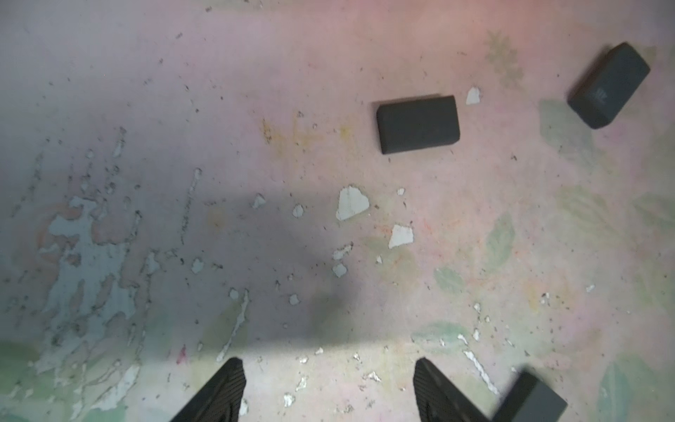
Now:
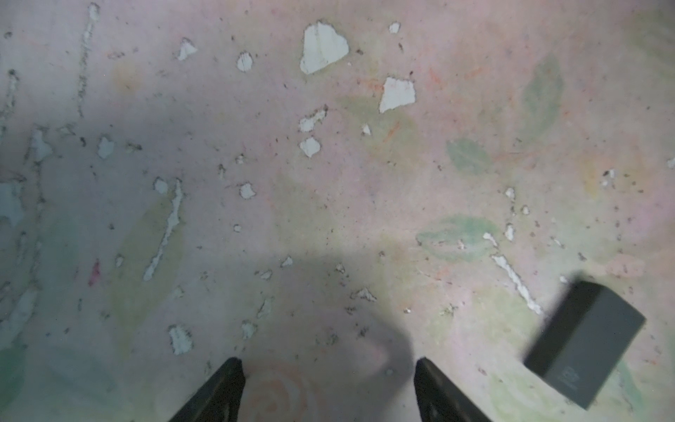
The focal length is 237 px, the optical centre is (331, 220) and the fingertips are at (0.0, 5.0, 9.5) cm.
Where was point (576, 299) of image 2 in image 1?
[521, 386]
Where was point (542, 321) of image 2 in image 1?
[499, 400]
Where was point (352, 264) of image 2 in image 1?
[365, 354]
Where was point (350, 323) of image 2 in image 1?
[362, 397]
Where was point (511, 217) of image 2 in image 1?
[477, 324]
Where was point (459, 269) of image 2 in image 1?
[440, 360]
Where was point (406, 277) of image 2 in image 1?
[403, 364]
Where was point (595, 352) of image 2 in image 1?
out of view
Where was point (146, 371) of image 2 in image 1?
out of view
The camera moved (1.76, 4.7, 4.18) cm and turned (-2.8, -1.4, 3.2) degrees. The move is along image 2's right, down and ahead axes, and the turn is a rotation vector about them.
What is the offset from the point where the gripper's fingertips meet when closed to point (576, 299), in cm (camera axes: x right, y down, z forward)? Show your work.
Match in image 1: (521, 386)
Lens distortion: small, but non-square pixels can throw off triangulation
Depth ≈ 9.9 cm
Right of the camera ≈ 10.2 cm
Down from the camera ≈ 3.1 cm
Offset = (right, down, depth) - fingertips = (10.2, 3.1, 9.9) - (0.0, 5.0, 9.5) = (10.2, -1.9, 0.4) cm
Is that point where the fingertips would close? no
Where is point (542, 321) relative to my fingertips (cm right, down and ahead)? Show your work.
Match in image 1: (499, 400)
Lens distortion: small, but non-square pixels can throw off triangulation
Depth ≈ 10.2 cm
Right of the camera ≈ 9.1 cm
Down from the camera ≈ 4.1 cm
Offset = (right, down, depth) - fingertips = (9.1, 4.1, 10.2) - (0.0, 5.0, 9.5) = (9.1, -0.9, 0.7) cm
Is that point where the fingertips would close? no
